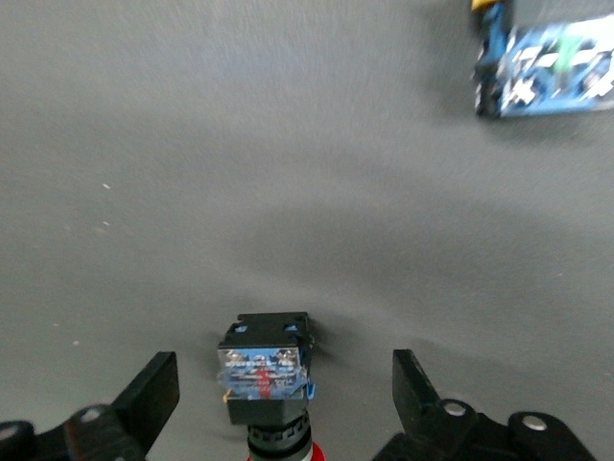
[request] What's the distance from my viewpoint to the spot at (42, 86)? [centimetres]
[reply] 15.2 cm.
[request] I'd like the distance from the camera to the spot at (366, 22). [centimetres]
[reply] 13.2 cm.
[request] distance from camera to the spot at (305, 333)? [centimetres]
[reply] 15.2 cm.
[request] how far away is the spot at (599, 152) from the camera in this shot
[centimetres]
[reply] 13.5 cm.
